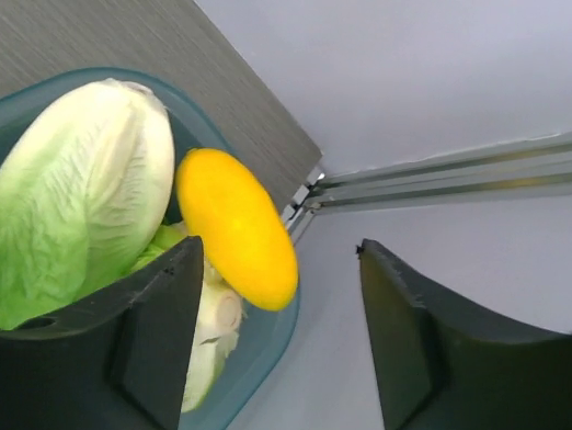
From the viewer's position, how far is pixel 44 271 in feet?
0.772

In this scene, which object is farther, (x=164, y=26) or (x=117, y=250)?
(x=164, y=26)

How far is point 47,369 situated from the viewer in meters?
0.055

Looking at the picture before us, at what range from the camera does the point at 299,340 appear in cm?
35.4

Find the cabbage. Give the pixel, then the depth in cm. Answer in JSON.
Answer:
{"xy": [79, 200], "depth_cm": 23.5}

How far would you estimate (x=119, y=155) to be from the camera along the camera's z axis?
243 millimetres

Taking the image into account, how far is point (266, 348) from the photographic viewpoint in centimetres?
34.1

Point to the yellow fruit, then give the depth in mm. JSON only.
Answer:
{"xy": [235, 224], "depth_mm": 282}

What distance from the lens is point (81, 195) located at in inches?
9.27

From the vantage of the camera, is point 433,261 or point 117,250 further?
point 433,261

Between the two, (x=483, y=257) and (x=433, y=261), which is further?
(x=433, y=261)

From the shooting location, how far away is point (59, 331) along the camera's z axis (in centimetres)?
6.9

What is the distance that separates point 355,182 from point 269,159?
0.094m

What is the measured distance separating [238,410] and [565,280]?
0.758 feet

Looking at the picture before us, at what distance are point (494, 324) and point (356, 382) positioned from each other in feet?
0.745

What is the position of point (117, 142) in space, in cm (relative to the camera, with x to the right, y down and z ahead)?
(-9.5, -4.1, 24.1)

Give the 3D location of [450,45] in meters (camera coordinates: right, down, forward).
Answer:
(0.114, -0.117, 0.290)

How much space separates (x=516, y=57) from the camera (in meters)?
0.270

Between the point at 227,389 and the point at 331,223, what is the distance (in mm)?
212
